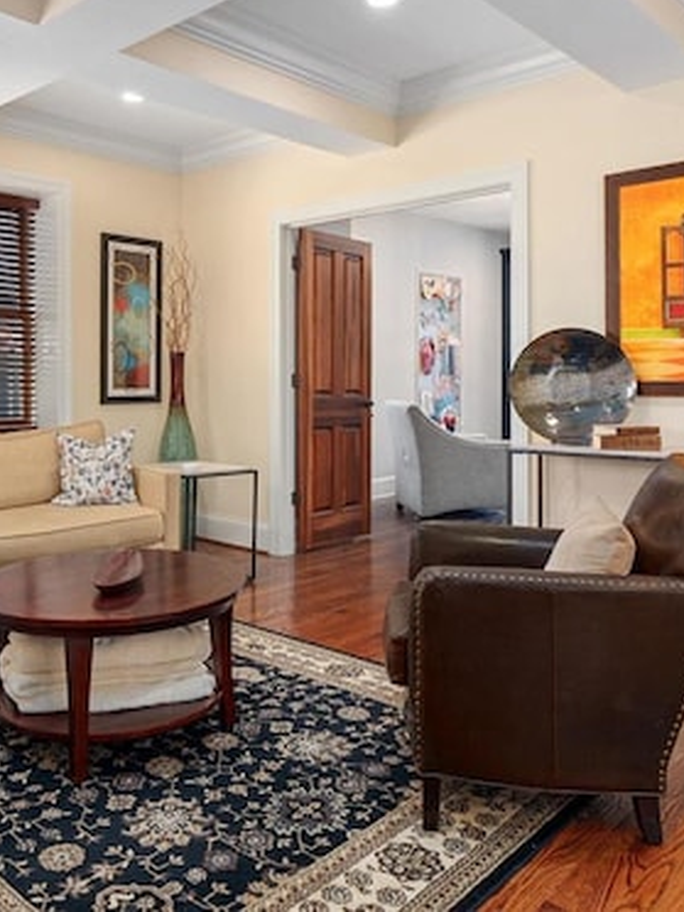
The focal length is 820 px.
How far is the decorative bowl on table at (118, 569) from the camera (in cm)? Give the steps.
Endpoints: (135, 549), (105, 596)
Actual size: about 17.8 cm
Size in pixels = sqrt((135 - 105)^2 + (596 - 549)^2) = 56 px
Depth = focal length * actual size / size in pixels = 820 * 17.8 / 56 = 260.6 cm
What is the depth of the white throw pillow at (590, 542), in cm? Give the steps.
Endpoints: (550, 552), (636, 552)
Actual size: about 21.6 cm
Size in pixels = 636 - 550 = 86 px
Depth = focal length * actual size / size in pixels = 820 * 21.6 / 86 = 206.0 cm
